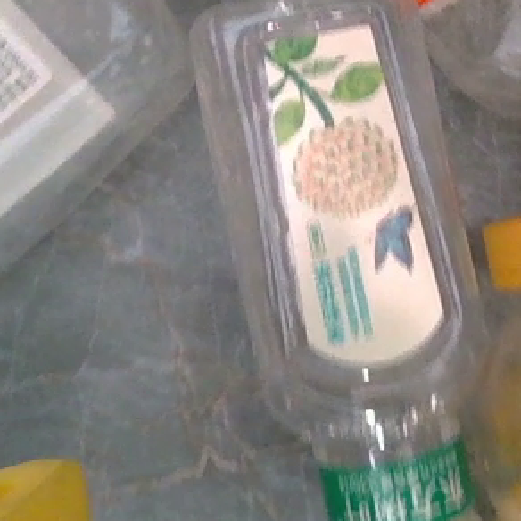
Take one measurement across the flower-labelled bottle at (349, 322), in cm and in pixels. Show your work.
Actual size ≈ 5.5 cm
Endpoints: (251, 344), (476, 295)
Apparent size = sqrt((476 - 251)^2 + (344 - 295)^2) = 230 px
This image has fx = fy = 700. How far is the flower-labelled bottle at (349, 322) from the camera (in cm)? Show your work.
Distance = focal length * actual size / apparent size = 700 * 5.5 / 230 = 16.7 cm
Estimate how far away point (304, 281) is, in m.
0.159
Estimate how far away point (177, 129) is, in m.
0.214
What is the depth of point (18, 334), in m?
0.209
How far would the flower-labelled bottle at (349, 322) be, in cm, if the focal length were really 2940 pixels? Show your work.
Distance = focal length * actual size / apparent size = 2940 * 5.5 / 230 = 70.3 cm
